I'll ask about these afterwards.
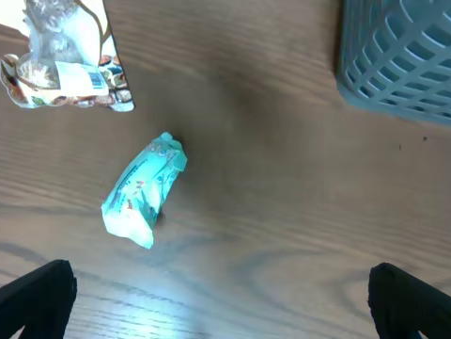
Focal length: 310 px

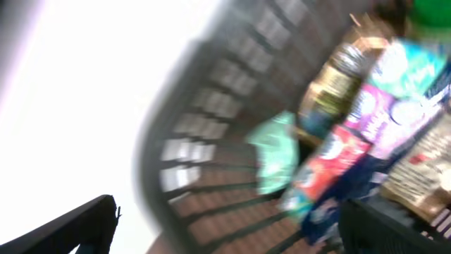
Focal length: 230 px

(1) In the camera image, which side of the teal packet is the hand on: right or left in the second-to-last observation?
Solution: right
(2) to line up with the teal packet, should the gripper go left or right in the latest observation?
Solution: right
